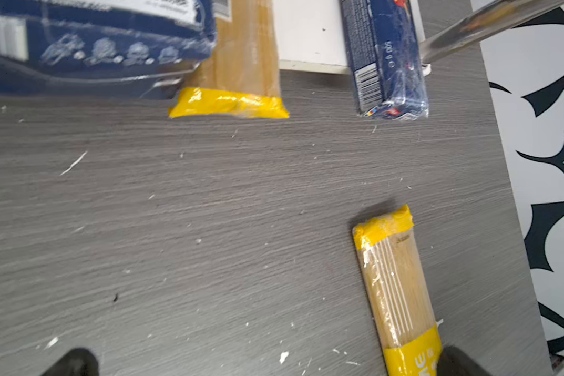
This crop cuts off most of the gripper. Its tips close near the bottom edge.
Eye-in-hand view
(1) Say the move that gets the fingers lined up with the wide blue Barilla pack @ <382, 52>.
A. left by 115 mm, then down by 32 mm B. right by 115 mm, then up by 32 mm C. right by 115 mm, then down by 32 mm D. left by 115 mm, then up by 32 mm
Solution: B
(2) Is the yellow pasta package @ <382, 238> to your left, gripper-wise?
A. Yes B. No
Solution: B
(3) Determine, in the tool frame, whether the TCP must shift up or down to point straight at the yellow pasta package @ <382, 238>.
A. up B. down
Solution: B
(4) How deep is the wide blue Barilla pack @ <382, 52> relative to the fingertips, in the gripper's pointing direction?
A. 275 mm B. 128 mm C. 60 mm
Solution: A
